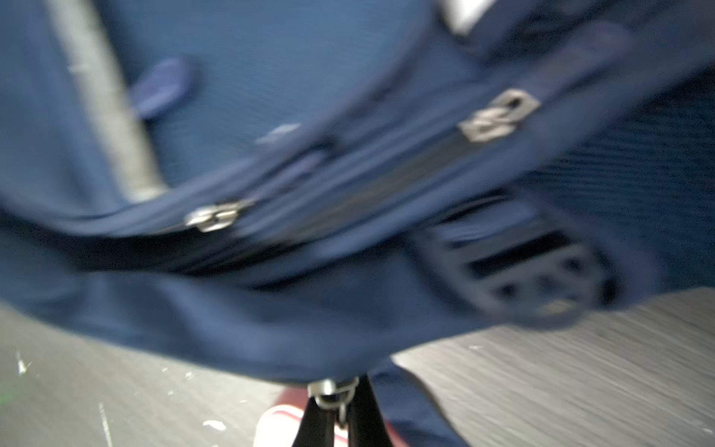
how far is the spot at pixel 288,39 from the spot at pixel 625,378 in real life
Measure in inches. approximately 7.9 inches
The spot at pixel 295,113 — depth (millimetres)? approximately 67 millimetres
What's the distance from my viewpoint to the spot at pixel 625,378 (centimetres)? approximately 12.2 centimetres
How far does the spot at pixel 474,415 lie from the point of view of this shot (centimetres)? approximately 13.8 centimetres
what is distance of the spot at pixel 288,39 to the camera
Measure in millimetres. approximately 67 millimetres
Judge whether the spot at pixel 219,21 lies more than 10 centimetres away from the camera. no
